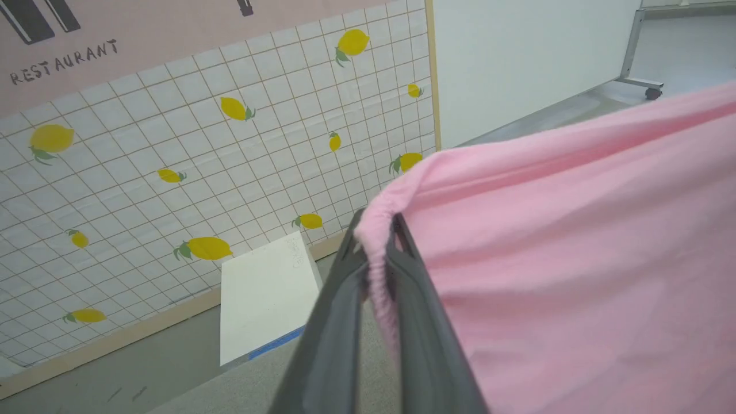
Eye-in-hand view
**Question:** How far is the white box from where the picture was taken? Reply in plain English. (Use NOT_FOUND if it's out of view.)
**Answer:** Roughly 64.9 centimeters.

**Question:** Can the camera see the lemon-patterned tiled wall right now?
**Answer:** yes

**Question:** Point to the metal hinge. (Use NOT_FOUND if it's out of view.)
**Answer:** NOT_FOUND

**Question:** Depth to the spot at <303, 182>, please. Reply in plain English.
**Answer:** About 71.9 centimeters from the camera.

